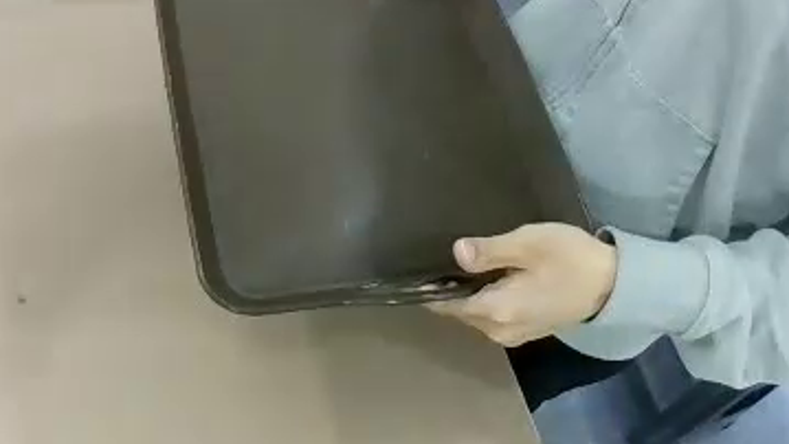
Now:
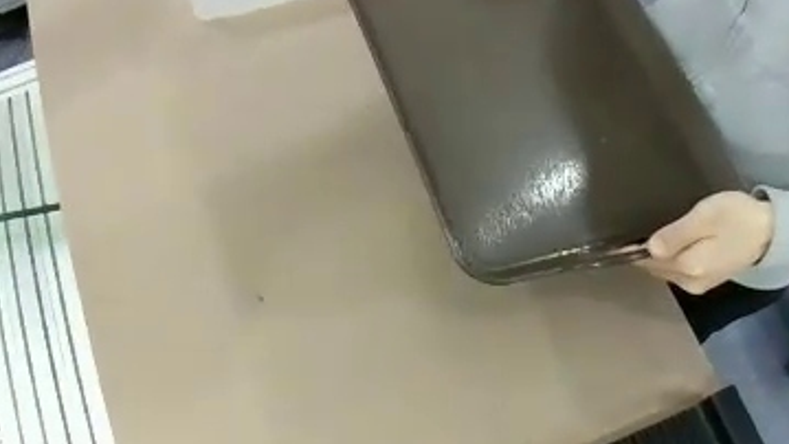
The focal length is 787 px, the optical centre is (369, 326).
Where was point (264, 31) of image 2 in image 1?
[91, 3]
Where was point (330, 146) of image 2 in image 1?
[134, 137]
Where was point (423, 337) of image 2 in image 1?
[201, 370]
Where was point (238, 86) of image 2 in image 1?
[48, 59]
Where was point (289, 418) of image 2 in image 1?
out of view
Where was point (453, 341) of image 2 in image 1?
[237, 380]
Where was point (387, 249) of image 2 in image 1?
[177, 262]
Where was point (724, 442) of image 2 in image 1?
out of view
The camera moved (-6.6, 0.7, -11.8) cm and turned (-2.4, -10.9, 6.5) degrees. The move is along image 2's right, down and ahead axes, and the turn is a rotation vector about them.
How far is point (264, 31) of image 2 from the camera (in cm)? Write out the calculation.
Same point in image 1: (91, 3)
Lens distortion: too large to triangulate
Depth by eye ≈ 93.9 cm
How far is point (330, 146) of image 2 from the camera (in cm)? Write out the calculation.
Same point in image 1: (134, 137)
Lens distortion: too large to triangulate
Depth by eye ≈ 87.1 cm
